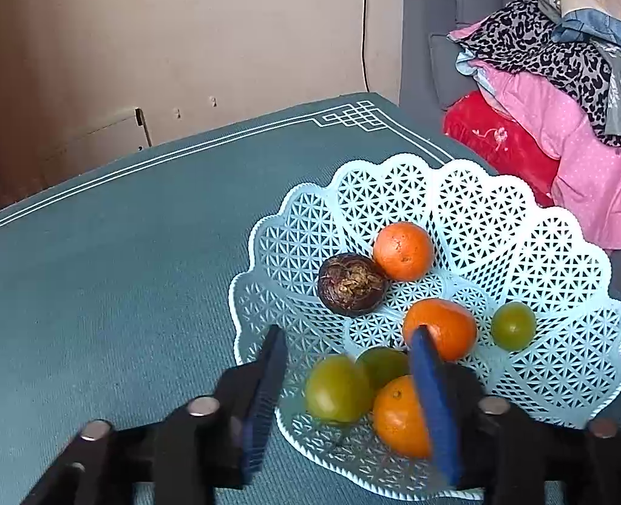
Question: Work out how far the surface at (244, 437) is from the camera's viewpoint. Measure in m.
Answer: 0.073

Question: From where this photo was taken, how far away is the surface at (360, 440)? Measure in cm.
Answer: 14.8

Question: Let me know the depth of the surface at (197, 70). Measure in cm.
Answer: 117.1

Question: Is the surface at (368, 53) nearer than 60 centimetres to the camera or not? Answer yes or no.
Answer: No

